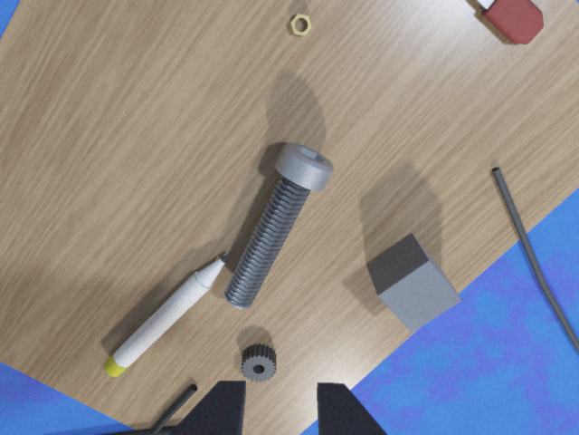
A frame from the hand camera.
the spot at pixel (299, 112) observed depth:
25.0cm
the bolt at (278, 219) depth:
25.1cm
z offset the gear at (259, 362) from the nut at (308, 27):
8.0cm
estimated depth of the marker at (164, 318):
28.9cm
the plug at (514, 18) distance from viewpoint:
22.4cm
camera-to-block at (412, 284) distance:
25.6cm
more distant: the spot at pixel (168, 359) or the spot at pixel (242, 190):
The spot at pixel (168, 359)
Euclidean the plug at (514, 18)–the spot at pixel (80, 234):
27.6cm
